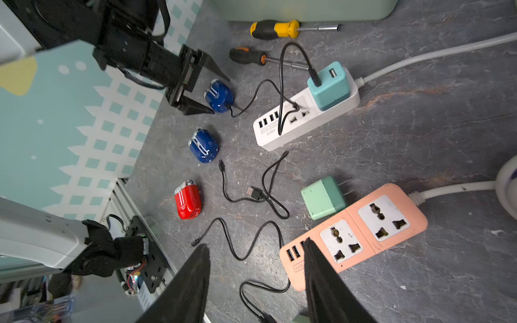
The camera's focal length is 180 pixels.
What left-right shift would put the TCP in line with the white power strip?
Right 3.1 inches
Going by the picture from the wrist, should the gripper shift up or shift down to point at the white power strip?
Up
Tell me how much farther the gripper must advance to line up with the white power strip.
Roughly 7.6 inches
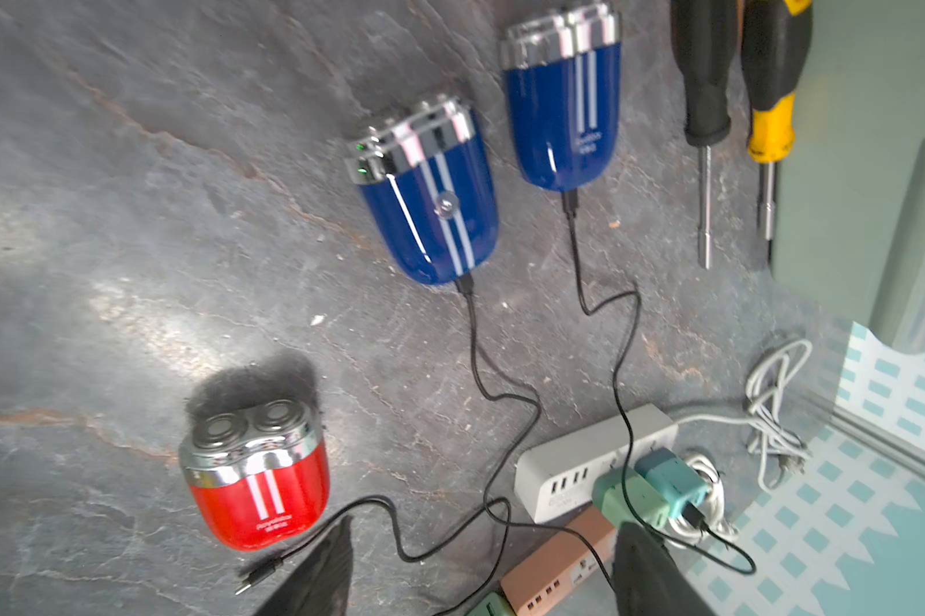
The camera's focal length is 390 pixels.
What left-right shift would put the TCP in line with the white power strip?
Right 2.4 inches
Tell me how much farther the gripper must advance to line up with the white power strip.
Roughly 6.3 inches
